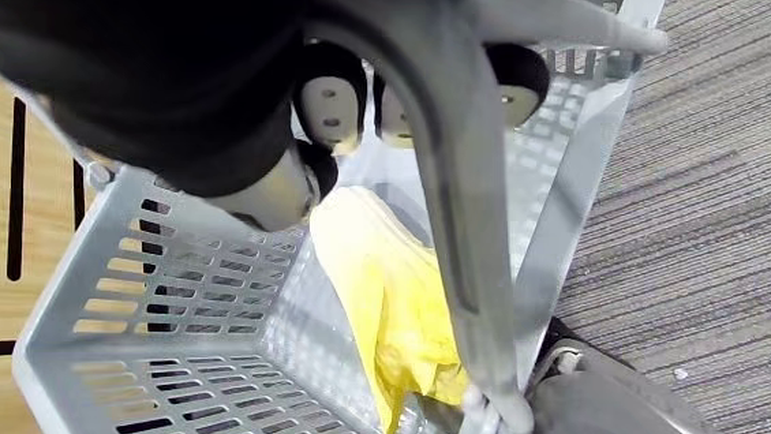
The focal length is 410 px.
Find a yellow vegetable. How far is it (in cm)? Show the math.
Pixel: (385, 277)
Edges: (350, 187), (429, 395)
Span in pixels = √((429 - 350)² + (395 - 187)²) = 222 px
Real span ≈ 15.7 cm
Distance = focal length · real span / span in pixels = 410 · 15.7 / 222 = 29.0 cm
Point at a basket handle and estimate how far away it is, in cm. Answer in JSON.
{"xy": [380, 11], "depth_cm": 6.3}
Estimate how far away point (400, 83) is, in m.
0.065
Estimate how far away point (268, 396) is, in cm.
31.6
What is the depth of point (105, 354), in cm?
28.3
